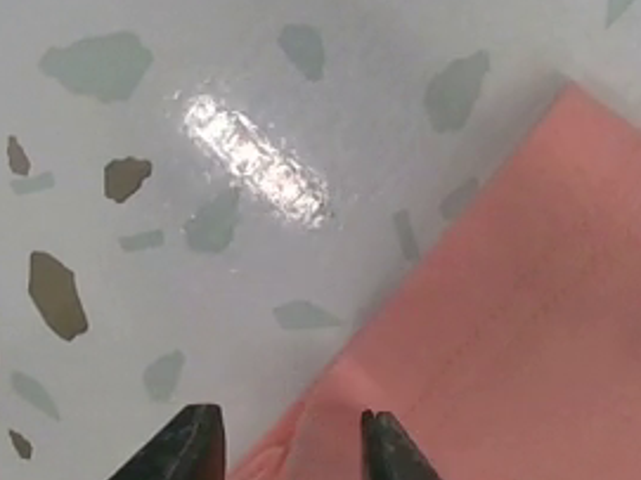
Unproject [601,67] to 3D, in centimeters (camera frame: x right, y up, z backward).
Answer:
(5.2, 3.2, -17.0)

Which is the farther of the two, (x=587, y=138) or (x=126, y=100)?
(x=126, y=100)

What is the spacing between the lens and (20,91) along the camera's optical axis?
0.655 feet

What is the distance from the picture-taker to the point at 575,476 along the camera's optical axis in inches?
7.41

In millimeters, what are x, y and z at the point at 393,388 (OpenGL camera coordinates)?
(16, -32, -194)

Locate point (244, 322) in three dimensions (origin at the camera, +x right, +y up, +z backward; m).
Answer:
(-0.016, -0.018, -0.199)

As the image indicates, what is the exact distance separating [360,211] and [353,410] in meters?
0.043

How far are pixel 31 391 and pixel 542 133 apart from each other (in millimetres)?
130

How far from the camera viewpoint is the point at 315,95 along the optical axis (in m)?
0.184

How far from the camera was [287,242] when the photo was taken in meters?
0.192

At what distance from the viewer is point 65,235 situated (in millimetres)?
205

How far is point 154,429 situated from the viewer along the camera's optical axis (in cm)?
21.1

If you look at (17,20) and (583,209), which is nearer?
(583,209)

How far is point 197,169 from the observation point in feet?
0.636

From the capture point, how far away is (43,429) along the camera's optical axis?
218mm

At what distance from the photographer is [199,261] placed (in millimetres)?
198

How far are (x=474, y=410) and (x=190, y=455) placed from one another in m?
0.088

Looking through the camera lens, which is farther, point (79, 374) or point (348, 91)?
point (79, 374)

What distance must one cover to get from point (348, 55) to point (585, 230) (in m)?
0.057

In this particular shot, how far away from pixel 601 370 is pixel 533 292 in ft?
0.069

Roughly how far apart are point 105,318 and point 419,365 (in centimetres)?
7.1
